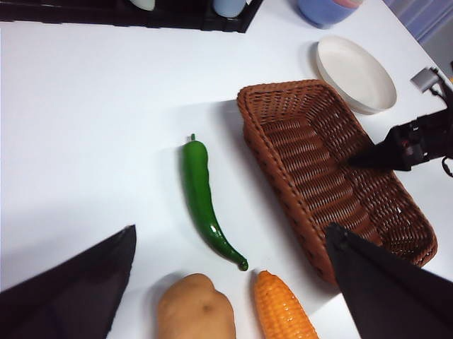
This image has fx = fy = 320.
Hand placement for shoving the corn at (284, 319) toward the gripper: right or left side of it, from the camera's view?
right
Using pixel coordinates with the origin at the top-left corner, does the corn have a smaller x value than the potato?
no
Which half of a non-mirrored copy of this photo contains the part of the basket at (302, 132), left or right?
right
To push the basket at (302, 132) off the farther of the photo's left and right edges, which side of it do I poke, left or right?
right
